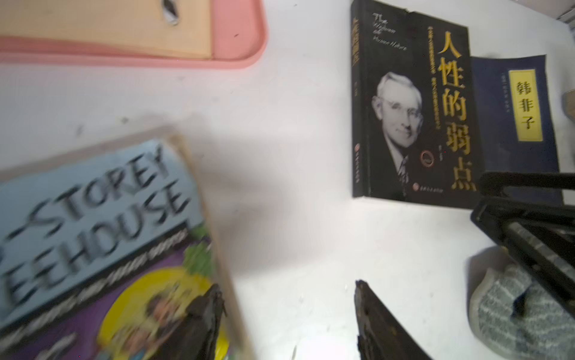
### Which way is the navy book located at (513, 124), left or right of the gripper jaws?
right

### How far to go forward till I'm level with the navy book located at (513, 124)?
about 20.3 cm

